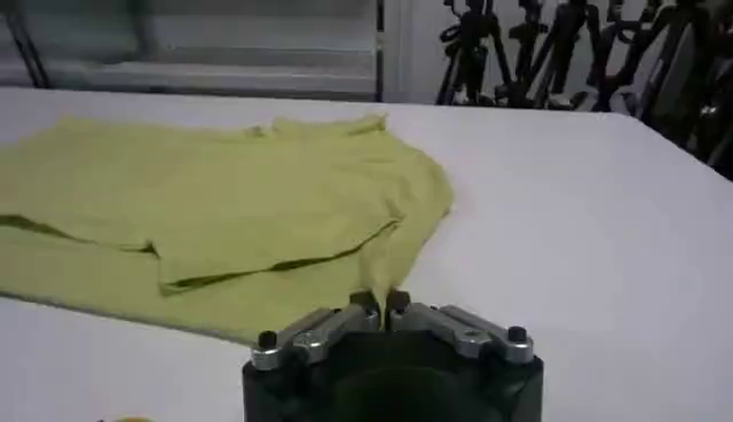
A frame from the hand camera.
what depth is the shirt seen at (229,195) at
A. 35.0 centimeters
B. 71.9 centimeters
A.

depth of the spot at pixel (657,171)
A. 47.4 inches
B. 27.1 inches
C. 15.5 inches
C.

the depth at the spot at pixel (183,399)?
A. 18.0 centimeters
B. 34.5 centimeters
A.

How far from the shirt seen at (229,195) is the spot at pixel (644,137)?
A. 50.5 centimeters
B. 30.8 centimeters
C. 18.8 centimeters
A.

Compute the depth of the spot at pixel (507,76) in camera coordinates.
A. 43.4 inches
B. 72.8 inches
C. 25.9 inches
A.

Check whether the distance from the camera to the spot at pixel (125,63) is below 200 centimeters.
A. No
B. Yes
B.

